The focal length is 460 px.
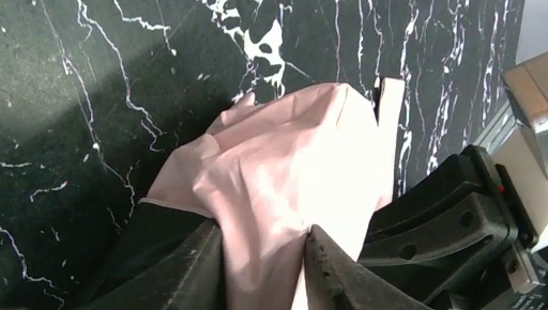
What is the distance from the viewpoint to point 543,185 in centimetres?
20.6

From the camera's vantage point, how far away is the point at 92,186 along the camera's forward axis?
0.169 meters

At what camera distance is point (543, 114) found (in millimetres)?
183

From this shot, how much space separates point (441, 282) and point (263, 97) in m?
0.127

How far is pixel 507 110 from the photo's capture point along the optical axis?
673 mm

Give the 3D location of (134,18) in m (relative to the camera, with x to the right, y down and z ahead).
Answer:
(-0.050, -0.049, 0.166)

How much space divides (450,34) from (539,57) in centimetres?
22.4

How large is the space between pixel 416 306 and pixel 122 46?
0.134 metres

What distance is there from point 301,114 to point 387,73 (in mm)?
196

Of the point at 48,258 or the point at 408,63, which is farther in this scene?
the point at 408,63

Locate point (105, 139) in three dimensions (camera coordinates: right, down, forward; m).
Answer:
(-0.061, -0.006, 0.168)

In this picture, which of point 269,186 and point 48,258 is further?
point 48,258

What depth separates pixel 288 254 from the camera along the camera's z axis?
5.00 inches

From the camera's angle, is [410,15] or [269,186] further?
[410,15]

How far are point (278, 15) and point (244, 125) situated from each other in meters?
0.091

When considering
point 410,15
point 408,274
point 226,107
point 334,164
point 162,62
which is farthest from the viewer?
point 410,15

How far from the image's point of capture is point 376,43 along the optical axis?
1.022 ft

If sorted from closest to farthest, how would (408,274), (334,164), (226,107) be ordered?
(334,164), (226,107), (408,274)

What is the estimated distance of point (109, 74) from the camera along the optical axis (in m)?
0.163

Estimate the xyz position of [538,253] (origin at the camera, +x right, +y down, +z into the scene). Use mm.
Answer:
(126, 47, 218)

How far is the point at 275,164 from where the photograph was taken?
0.137 m

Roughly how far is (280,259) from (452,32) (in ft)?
1.178

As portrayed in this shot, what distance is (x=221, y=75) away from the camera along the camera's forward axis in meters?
0.206
